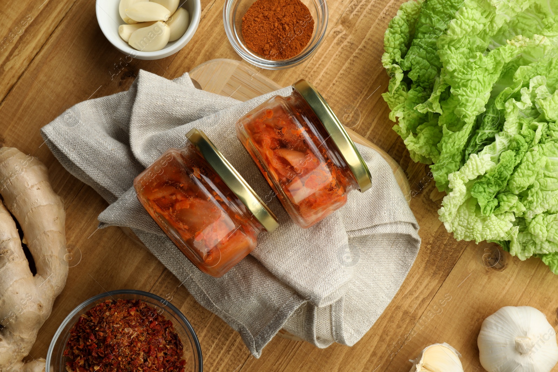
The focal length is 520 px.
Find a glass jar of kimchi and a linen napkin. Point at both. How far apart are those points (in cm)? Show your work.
Glass jar of kimchi: at (204, 204), depth ≈ 26.3 cm
Linen napkin: at (287, 257), depth ≈ 30.7 cm
Gap across the image ≈ 5.4 cm
Depth gap = 30.7 - 26.3 = 4.4 cm
Distance = sqrt(gap across the image^2 + depth gap^2) = sqrt(5.4^2 + 4.4^2) = 7.0 cm
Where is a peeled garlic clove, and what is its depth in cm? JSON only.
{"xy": [150, 37], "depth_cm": 32.4}
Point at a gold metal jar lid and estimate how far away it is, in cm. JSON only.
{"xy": [336, 133], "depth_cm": 26.3}
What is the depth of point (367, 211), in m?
0.320
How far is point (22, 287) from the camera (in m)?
0.314
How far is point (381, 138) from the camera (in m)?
0.352
